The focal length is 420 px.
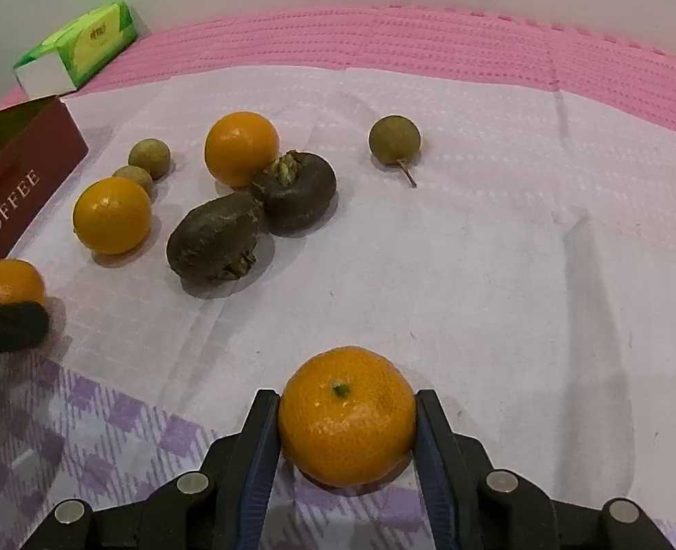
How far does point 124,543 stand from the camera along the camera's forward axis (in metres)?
0.062

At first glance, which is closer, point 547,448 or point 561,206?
point 547,448

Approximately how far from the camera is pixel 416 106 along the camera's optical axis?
0.228 metres

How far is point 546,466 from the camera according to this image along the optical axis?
10.6 cm

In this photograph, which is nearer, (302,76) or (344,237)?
(344,237)

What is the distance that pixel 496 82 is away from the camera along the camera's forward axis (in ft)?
0.794

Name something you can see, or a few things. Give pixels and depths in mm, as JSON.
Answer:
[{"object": "tabletop", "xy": [553, 276], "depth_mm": 147}]

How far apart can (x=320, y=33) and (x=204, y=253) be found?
0.270 meters

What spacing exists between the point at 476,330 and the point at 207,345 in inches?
3.80

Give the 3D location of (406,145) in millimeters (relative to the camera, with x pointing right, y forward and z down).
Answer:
(31, 185, -60)

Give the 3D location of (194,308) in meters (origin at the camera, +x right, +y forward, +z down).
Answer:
(-0.057, 0.160, 0.013)

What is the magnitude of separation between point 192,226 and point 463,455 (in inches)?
4.61

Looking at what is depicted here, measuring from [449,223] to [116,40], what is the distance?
0.465 meters

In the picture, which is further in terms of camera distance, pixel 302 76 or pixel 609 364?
pixel 302 76

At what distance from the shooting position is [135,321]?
16.0cm

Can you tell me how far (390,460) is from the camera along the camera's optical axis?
0.100 metres

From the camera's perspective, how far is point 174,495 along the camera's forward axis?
72 mm

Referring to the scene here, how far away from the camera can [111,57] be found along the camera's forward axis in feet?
1.303
